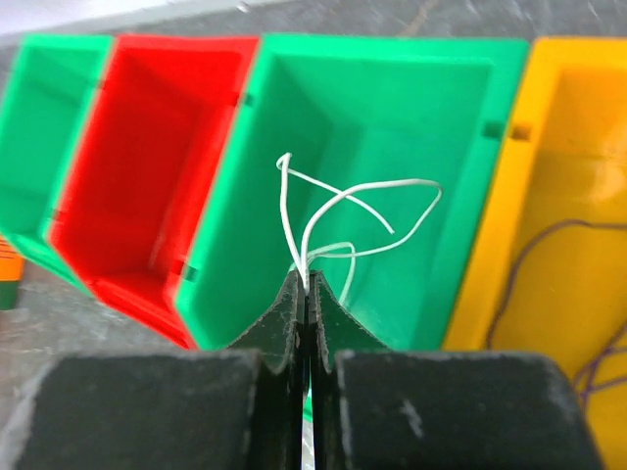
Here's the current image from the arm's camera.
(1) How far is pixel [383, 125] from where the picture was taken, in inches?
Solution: 9.0 in
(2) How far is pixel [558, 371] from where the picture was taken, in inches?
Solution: 1.3 in
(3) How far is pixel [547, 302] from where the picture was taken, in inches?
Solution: 7.1 in
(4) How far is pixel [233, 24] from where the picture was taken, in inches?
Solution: 12.4 in
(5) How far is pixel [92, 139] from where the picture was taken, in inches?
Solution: 9.5 in
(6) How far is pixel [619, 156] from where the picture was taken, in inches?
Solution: 6.8 in
